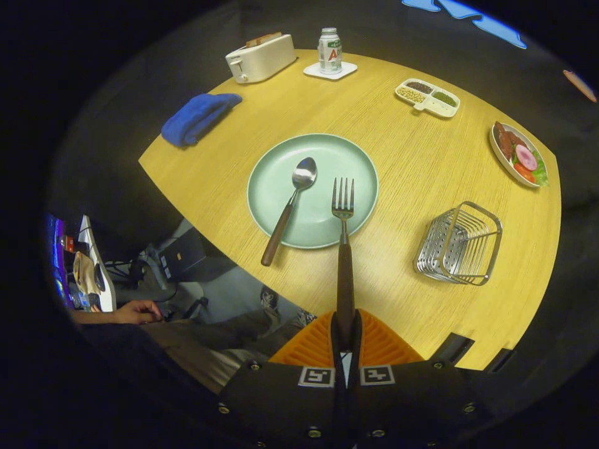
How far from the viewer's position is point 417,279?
0.261 m

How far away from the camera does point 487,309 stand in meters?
0.206

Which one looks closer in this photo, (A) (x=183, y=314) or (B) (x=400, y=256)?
(B) (x=400, y=256)

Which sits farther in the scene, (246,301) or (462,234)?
(246,301)

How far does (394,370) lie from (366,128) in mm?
424

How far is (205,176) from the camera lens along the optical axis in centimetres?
39.7

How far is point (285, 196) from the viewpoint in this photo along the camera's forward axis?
33.6 centimetres

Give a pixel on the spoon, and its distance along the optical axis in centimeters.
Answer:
(291,202), 30.5 centimeters

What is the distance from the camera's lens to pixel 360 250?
29.5 cm

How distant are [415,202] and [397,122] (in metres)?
0.214

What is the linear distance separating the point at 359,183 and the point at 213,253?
78.4 cm

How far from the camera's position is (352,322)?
0.118m

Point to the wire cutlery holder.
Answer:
(459, 243)

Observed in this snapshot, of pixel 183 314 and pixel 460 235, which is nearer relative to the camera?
pixel 460 235

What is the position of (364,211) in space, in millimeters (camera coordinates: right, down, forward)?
(95, -22, 291)

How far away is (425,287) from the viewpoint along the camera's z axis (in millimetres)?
254

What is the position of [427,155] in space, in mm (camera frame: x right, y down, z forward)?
(230, -154, 309)

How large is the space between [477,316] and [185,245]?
107.1 centimetres

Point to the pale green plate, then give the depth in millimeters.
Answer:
[269, 187], 344 millimeters

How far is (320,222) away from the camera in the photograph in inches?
12.36
